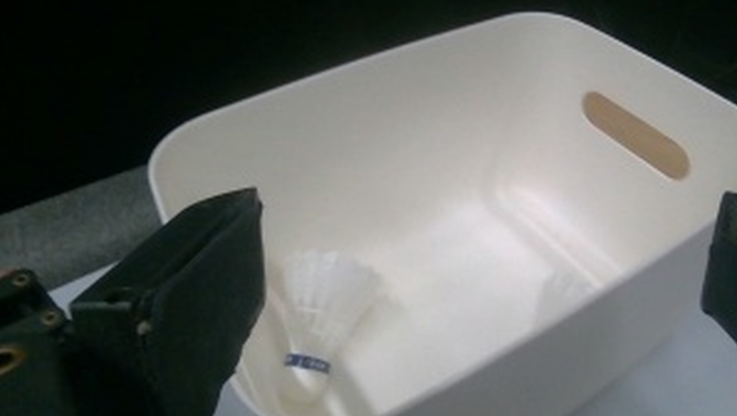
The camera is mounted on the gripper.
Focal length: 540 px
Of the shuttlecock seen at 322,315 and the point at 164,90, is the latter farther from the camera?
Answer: yes
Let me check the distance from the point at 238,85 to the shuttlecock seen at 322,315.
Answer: 1.031 m
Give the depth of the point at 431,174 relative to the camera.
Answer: 0.379 m
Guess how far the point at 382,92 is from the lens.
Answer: 0.317 m
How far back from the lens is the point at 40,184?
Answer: 1.258 m
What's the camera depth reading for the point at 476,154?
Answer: 0.389 m
